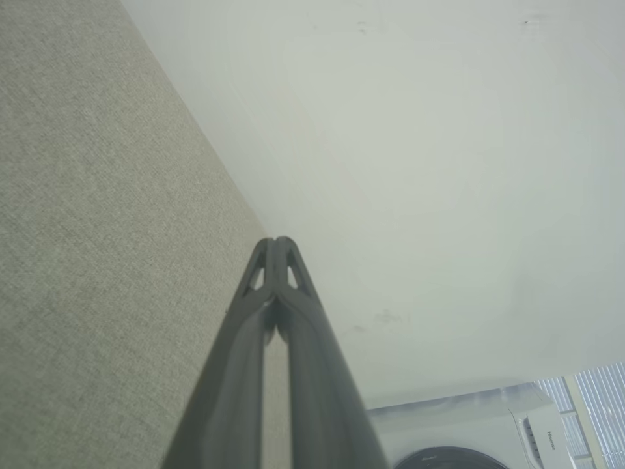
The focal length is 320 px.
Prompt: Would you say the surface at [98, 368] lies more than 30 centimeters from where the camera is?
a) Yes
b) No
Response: b)

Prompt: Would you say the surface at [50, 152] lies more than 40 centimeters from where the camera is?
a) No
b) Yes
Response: a)

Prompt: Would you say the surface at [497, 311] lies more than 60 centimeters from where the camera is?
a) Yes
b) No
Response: a)

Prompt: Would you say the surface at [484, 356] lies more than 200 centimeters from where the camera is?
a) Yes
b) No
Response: b)

